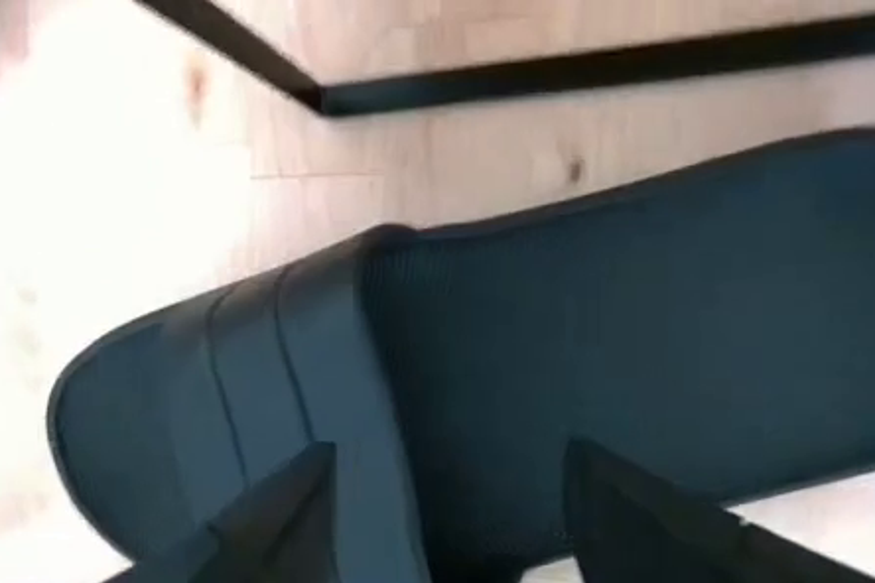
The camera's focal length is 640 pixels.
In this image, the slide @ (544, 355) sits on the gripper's right.
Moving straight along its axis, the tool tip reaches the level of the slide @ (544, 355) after 5.8 cm.
